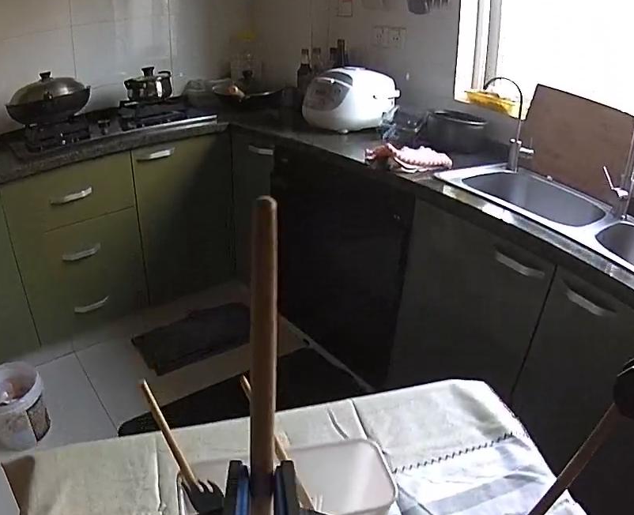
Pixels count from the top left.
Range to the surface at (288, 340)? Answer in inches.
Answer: Its depth is about 71.7 in.
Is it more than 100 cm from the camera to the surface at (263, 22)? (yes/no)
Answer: yes
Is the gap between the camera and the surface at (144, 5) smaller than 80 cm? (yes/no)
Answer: no
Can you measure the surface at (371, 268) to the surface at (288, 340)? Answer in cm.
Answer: Close to 57.5 cm.
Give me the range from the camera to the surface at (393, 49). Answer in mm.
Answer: About 1771 mm.
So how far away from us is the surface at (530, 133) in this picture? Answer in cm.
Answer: 140.6 cm from the camera.
